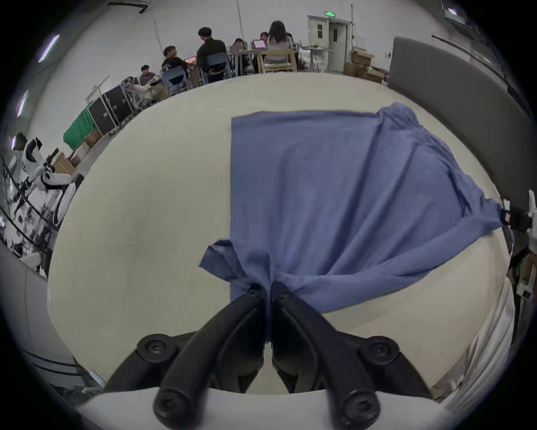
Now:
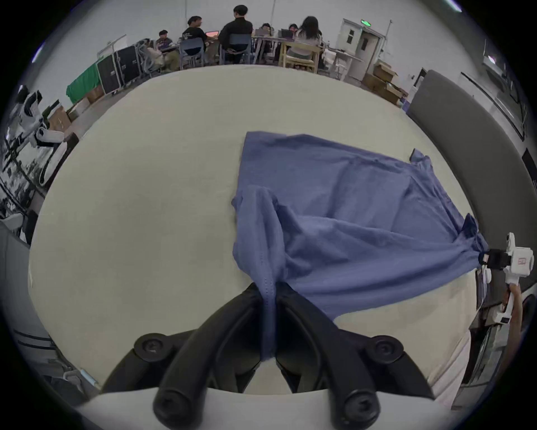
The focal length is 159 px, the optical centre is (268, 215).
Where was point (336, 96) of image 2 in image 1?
[315, 84]
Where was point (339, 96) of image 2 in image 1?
[318, 83]
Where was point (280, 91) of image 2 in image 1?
[261, 91]
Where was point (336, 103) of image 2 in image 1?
[316, 89]
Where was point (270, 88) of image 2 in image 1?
[252, 91]
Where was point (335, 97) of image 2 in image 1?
[315, 85]
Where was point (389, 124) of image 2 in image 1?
[372, 96]
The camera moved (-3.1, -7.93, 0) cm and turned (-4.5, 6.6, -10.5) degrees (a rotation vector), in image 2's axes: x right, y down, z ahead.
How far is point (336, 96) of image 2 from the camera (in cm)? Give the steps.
Match in image 1: (315, 84)
Lens distortion: too large to triangulate
Estimated depth ≈ 54.6 cm
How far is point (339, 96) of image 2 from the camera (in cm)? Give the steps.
Match in image 1: (318, 83)
Lens distortion: too large to triangulate
Estimated depth ≈ 55.6 cm
